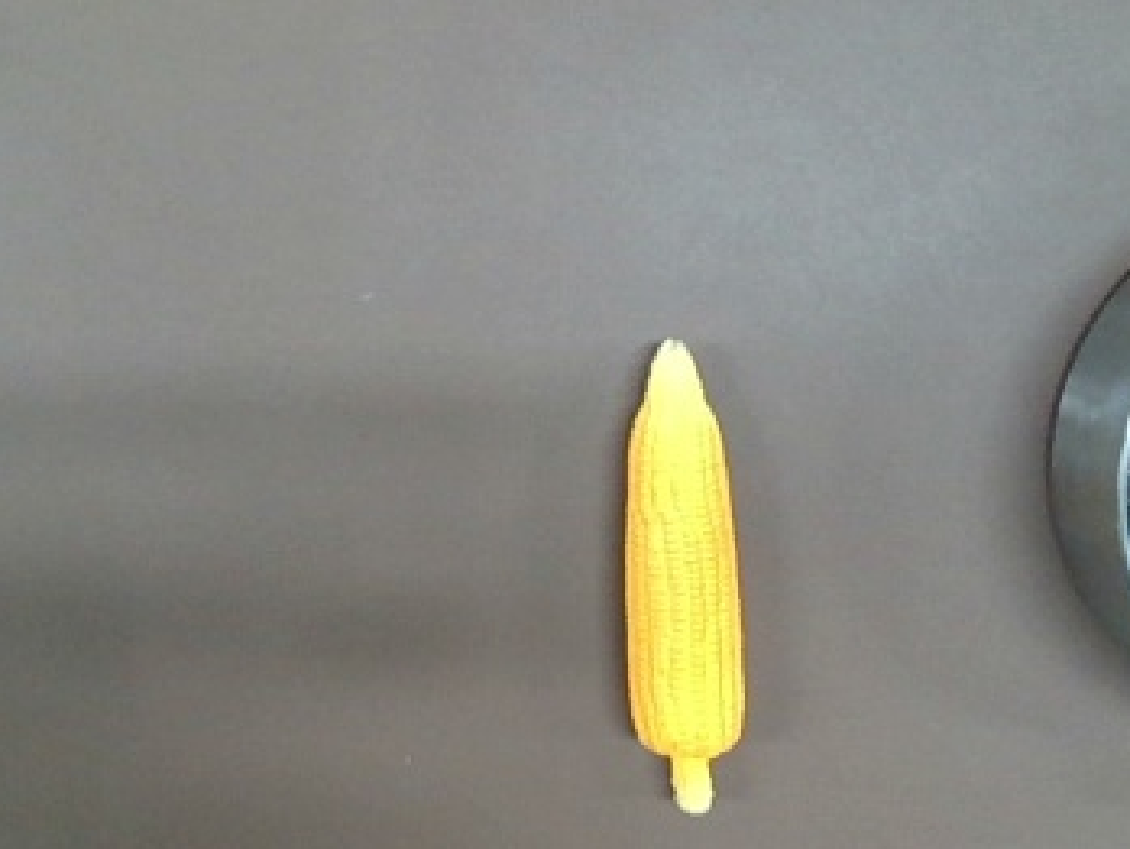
More than 6.4 centimetres wide: is that true of the corn? Answer in JSON.
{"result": false}
Where along the depth axis is the corn, counting from the camera, in centimeters? Answer in JSON.
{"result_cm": 52.8}
Quick question, how long is the corn, in centimeters? Answer in JSON.
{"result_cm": 21.0}
